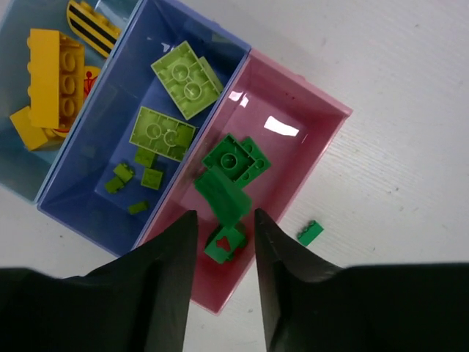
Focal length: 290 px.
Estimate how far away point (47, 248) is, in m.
0.281
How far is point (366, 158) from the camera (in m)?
0.256
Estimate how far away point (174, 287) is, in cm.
9.4
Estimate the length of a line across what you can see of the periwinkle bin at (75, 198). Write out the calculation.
True size ≈ 16.5 cm
Edges: (76, 230), (201, 16)
Size in pixels = sqrt((201 - 76)^2 + (230 - 16)^2) = 248 px
